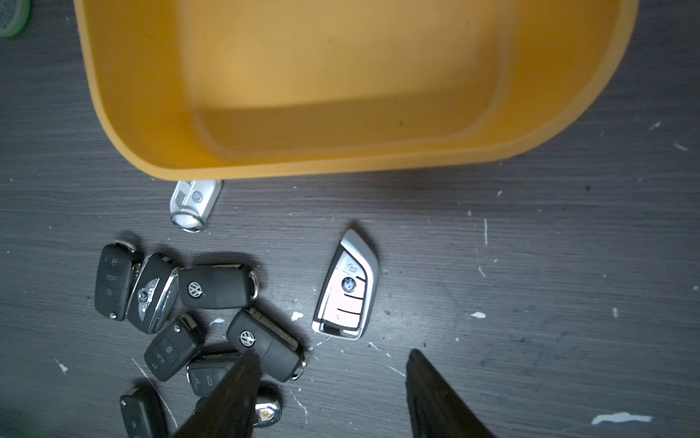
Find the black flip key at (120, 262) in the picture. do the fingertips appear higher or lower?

The fingertips are lower in the picture.

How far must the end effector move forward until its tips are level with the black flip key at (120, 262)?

About 11.2 cm, forward only.

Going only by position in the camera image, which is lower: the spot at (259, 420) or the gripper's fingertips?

The spot at (259, 420) is lower in the camera image.

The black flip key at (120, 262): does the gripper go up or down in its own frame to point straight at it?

It's down in the gripper's frame.

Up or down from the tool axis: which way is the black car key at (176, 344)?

Move the gripper down.

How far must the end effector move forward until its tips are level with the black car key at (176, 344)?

About 8.0 cm, forward only.

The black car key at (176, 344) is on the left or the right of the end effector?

Left, that's it.

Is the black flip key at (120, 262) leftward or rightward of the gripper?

Left for the black flip key at (120, 262).

